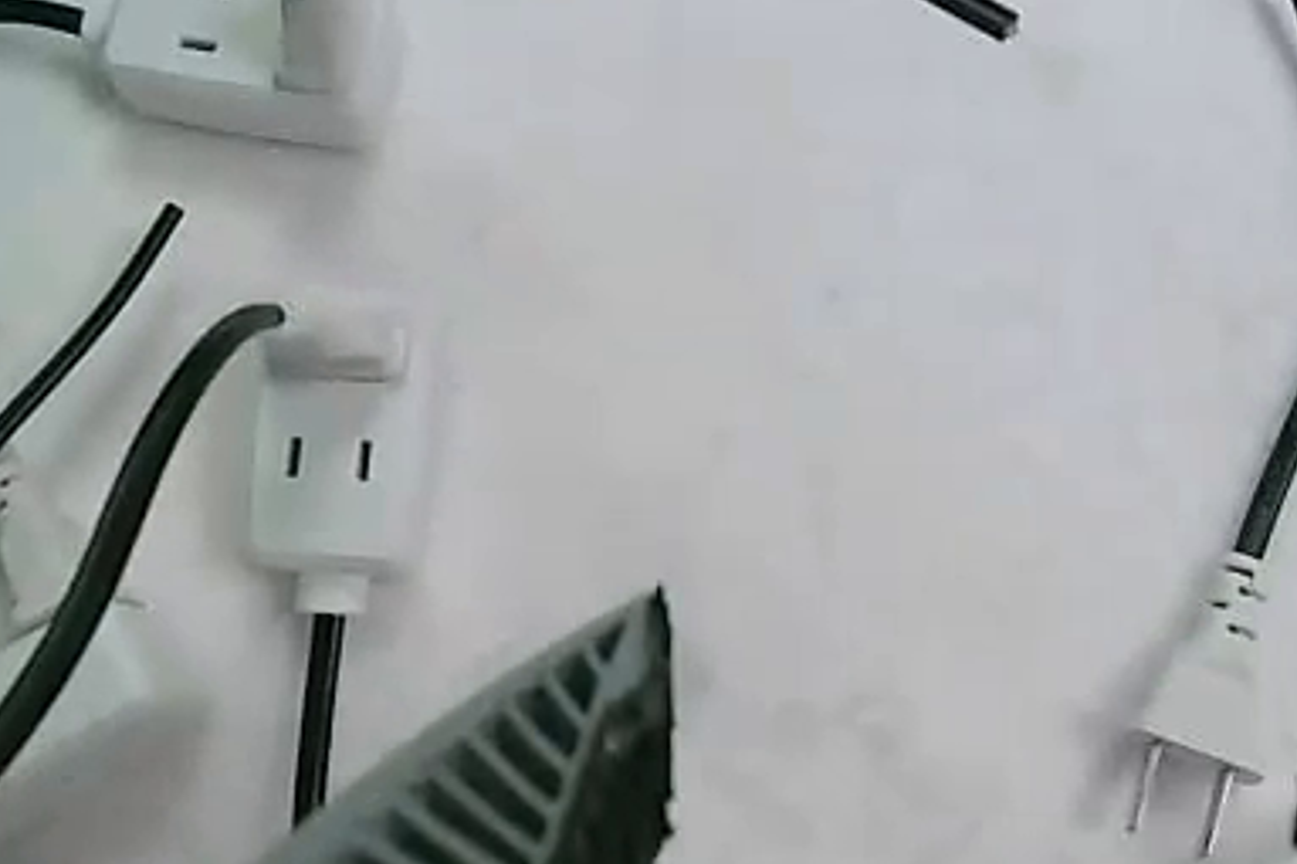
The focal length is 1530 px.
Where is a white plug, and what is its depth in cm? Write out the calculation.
Pixel: (286, 55)
Edge pixels: (108, 7), (401, 41)
Apparent span = sqrt((401 - 108)^2 + (41 - 7)^2) = 295 px
Actual span: about 5.8 cm
Depth = focal length * actual span / apparent span = 1530 * 5.8 / 295 = 30.1 cm
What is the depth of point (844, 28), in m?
0.313
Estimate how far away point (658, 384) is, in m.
0.294
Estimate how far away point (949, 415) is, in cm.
28.9
